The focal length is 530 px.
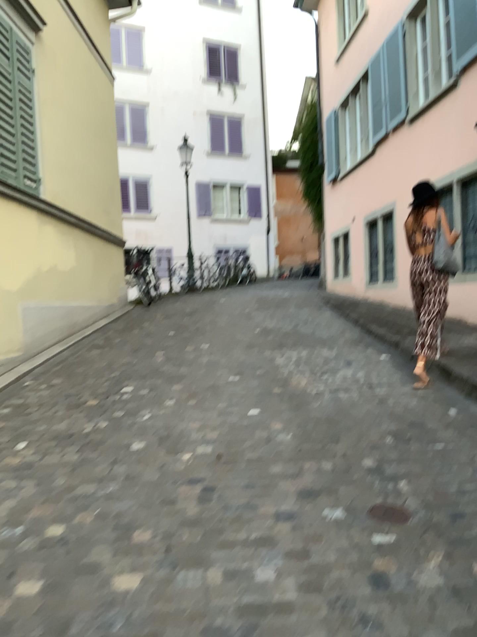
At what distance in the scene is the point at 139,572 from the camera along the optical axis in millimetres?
2037

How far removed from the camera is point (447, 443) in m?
3.16

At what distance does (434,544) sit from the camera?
2188 millimetres

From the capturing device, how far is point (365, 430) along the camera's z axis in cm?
341

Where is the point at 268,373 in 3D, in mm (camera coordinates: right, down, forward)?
(280, 560, 4836)

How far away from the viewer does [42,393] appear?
437 cm

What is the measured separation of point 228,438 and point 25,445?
1260mm

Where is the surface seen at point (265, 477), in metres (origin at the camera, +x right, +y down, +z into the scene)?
(0.15, 0.87, 2.79)

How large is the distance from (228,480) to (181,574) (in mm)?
781

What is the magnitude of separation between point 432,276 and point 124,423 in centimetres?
277

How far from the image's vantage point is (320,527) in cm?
233

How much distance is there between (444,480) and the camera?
2713 millimetres

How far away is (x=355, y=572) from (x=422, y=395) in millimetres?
2236

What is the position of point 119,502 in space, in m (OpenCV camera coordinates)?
(-0.57, 0.92, 2.56)

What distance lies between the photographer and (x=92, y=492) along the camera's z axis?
2668 millimetres

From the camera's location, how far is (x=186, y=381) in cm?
466

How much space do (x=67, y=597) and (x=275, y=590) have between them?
2.46 feet
